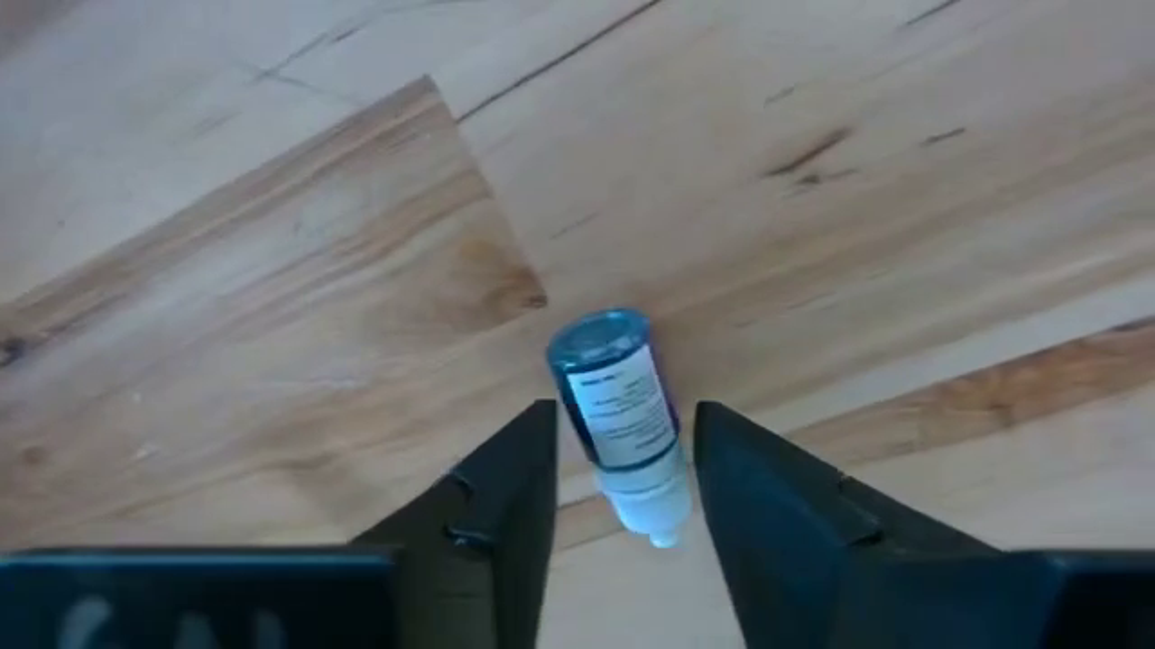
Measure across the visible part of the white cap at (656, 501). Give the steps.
Actual size ≈ 1.4 cm
Edges: (617, 515), (687, 490)
Size in the image = √((687 − 617)² + (515 − 490)²) = 74 px
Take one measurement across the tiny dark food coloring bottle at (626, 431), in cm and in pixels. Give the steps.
Actual size ≈ 1.9 cm
Edges: (583, 444), (676, 416)
Size in the image = √((676 − 583)² + (444 − 416)²) = 97 px
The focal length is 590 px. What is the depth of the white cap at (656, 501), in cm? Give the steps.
Distance = focal length × actual size / size in the image = 590 × 1.4 / 74 = 11.2 cm
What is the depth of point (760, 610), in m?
0.078
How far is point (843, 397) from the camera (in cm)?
12.3
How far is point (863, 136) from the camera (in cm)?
10.0
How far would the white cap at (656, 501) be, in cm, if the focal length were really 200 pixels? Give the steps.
Distance = focal length × actual size / size in the image = 200 × 1.4 / 74 = 3.8 cm
